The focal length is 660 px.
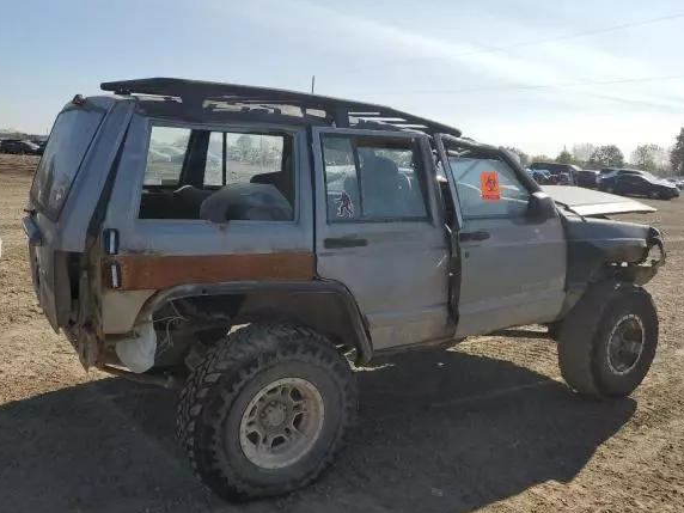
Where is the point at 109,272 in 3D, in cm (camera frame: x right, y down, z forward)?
(-107, 7, 301)

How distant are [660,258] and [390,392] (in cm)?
248

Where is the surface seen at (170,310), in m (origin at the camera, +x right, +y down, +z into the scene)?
(-0.88, 0.28, 3.38)

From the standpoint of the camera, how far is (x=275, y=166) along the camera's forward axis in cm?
397

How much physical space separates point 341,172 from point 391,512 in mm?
1828

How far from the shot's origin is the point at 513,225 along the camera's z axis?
4.42m

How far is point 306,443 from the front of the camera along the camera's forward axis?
3.51m

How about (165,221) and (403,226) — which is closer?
(165,221)

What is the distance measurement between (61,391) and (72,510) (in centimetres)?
165

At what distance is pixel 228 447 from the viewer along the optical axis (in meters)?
3.23

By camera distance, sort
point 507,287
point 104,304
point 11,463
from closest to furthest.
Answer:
1. point 104,304
2. point 11,463
3. point 507,287

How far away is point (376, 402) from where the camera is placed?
484 centimetres

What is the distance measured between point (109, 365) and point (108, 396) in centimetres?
121

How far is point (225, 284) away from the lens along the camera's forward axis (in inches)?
128

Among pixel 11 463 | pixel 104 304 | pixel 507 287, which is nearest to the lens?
pixel 104 304

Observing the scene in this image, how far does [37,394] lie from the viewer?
15.0 ft

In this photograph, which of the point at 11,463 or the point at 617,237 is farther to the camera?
the point at 617,237

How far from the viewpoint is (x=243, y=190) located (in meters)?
3.55

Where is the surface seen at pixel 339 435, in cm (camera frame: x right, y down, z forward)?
(-2, 97, 357)

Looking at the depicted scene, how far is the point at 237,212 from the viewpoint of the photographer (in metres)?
3.42

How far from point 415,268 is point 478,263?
1.72 feet

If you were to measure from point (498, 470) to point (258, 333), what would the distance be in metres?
1.67
